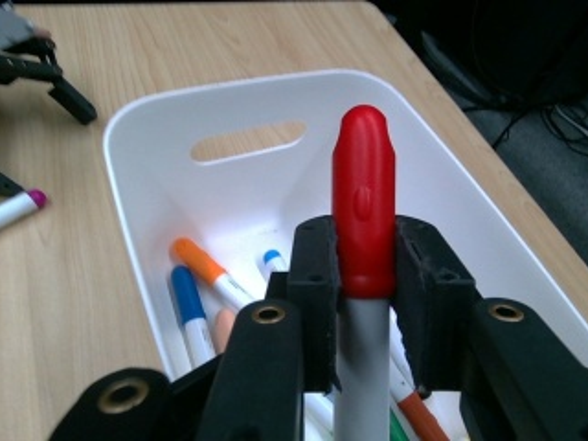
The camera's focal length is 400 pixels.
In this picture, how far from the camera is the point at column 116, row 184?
18.8 cm
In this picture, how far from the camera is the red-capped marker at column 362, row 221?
10.7 cm
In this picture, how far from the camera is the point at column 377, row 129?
11.7 cm
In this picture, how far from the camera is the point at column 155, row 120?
22.7 cm
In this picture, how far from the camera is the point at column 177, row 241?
31.5 cm
